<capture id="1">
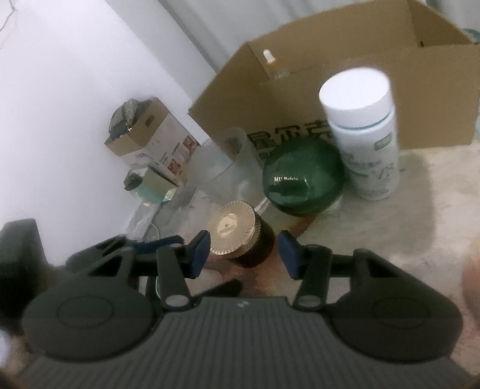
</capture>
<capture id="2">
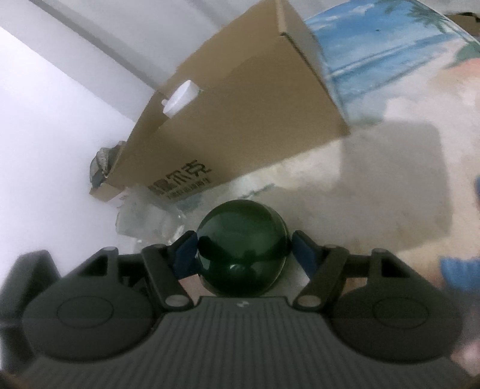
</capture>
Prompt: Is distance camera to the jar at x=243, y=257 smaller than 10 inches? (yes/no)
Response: Yes.

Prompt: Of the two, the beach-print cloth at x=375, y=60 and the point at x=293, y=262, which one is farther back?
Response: The beach-print cloth at x=375, y=60.

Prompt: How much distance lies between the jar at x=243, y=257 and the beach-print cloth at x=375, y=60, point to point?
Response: 10.7 inches.

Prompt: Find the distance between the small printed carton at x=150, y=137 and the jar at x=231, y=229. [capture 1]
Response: 46.1 inches.

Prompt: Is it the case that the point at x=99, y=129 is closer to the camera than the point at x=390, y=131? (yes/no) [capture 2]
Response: No.

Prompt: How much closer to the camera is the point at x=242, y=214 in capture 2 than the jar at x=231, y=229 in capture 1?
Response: 2.8 inches.

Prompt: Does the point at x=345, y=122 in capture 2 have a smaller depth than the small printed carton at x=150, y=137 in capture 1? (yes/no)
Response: Yes.

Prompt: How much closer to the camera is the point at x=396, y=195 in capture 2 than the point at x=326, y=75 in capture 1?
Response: 0.9 inches.

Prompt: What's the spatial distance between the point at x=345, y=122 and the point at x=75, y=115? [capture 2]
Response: 59.2 inches.

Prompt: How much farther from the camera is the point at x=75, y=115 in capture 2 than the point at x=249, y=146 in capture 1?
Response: 33.9 inches.

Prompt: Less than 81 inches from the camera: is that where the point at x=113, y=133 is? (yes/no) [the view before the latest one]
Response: Yes.

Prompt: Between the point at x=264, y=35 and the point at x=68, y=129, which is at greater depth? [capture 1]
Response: The point at x=68, y=129.

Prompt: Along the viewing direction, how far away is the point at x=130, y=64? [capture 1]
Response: 40.2 inches.

